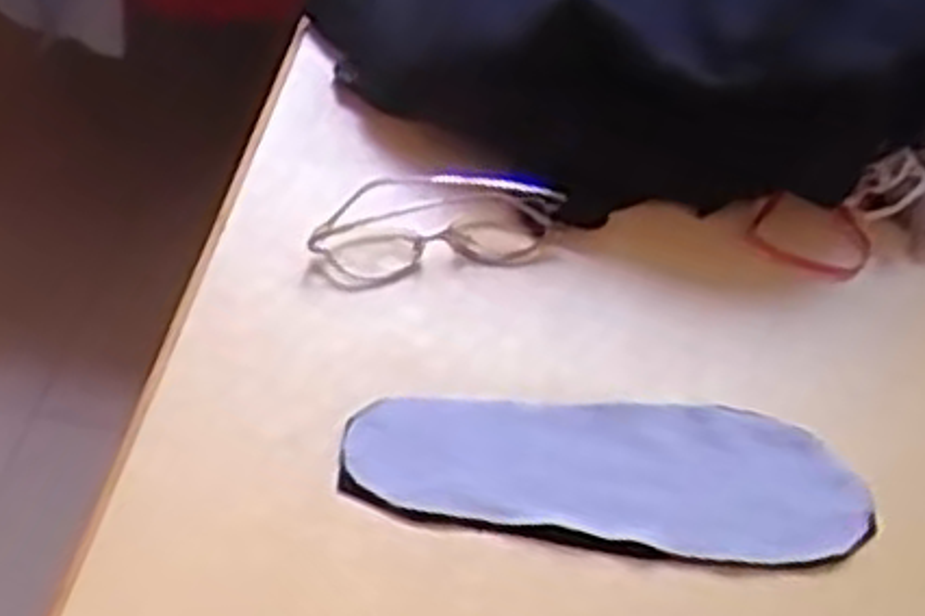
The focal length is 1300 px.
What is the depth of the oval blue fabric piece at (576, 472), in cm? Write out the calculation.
Endpoints: (340, 459), (872, 496)
Actual size ≈ 23.1 cm
Size in pixels = √((872 - 340)² + (496 - 459)²) = 533 px
Depth = focal length · actual size / size in pixels = 1300 · 23.1 / 533 = 56.3 cm
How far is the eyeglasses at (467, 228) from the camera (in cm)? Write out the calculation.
Endpoints: (304, 243), (565, 199)
Actual size ≈ 12.9 cm
Size in pixels = √((565 - 304)² + (243 - 199)²) = 265 px
Depth = focal length · actual size / size in pixels = 1300 · 12.9 / 265 = 63.3 cm
